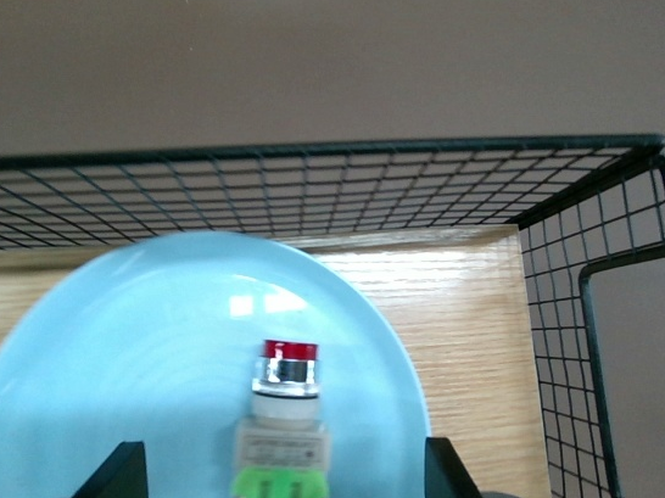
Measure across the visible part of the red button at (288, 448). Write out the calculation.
True size ≈ 3.9 cm
Edges: (235, 446), (328, 451)
Size in pixels = sqrt((328 - 235)^2 + (451 - 446)^2) = 93 px
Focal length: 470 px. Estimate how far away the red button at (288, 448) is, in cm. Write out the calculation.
Distance from the camera = focal length * true size / size in pixels = 470 * 3.9 / 93 = 19.7 cm
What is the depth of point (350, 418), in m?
0.21
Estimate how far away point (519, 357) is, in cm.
23.2
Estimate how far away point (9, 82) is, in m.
0.39
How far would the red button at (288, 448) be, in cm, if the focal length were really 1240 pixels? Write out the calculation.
Distance from the camera = focal length * true size / size in pixels = 1240 * 3.9 / 93 = 52.0 cm
